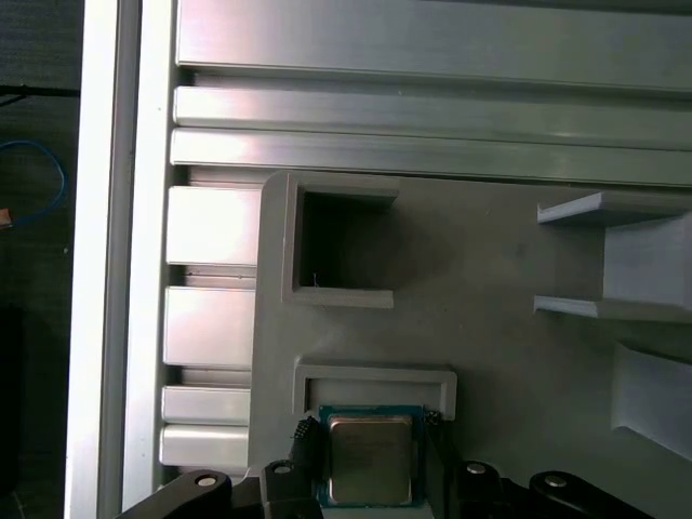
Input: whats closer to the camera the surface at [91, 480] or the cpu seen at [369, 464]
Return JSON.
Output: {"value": "cpu seen at [369, 464]"}
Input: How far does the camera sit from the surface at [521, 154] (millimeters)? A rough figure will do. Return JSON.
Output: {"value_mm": 173}
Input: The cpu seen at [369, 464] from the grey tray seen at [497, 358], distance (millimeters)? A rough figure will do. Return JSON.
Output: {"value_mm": 63}
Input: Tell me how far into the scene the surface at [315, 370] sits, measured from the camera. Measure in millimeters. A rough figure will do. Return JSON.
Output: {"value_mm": 153}
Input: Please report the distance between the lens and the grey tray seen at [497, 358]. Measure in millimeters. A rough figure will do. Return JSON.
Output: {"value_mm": 165}
